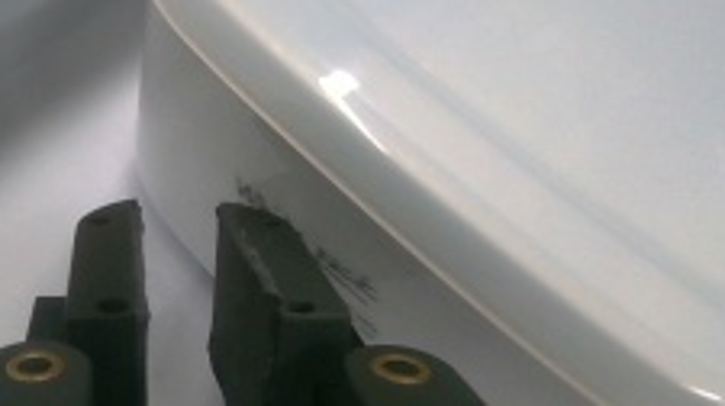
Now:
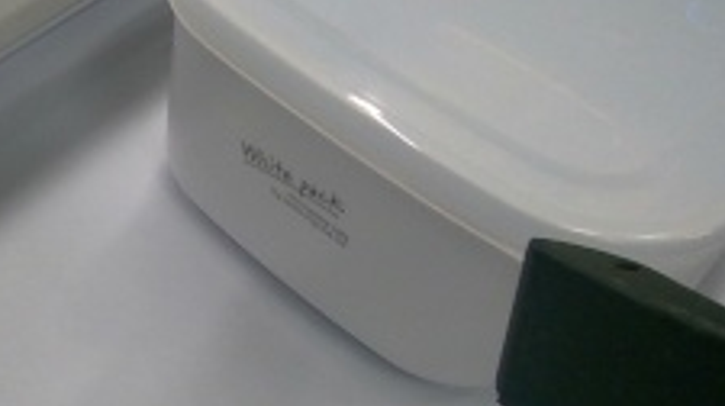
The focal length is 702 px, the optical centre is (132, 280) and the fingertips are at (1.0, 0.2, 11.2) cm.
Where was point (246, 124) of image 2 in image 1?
[242, 157]
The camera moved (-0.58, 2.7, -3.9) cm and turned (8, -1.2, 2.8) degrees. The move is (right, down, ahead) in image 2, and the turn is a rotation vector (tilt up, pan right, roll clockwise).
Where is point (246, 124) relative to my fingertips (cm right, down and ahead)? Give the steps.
Same point in image 1: (242, 157)
Lens distortion: small
Without the rotation = (242, 157) rotated by (-8, 1.2, -2.8) degrees = (252, 250)
Disparity in y = 250 - 124 = 126 px
Pixels from centre = 250 - 280 = -30 px
Depth = (focal length · move down - pixels from centre · move ahead) / disparity = (702 · 2.7 - (-30) · (-3.9)) / 126 = (1895.4 - 117) / 126 = 1778.4 / 126 = 14.1 cm
Right of the camera = (x - centre x) · depth / focal length = (246 - 132) · 14.1 / 702 = 2.3 cm
Down from the camera = (y - centre y) · depth / focal length = (124 - 280) · 14.1 / 702 = -3.1 cm
From the fingertips = (right, down, depth) - fingertips = (2.3, -3.1, 14.1) - (1.0, 0.2, 11.2) = (1.3, -3.3, 2.9) cm
Would closing now pinch that exact spot? no
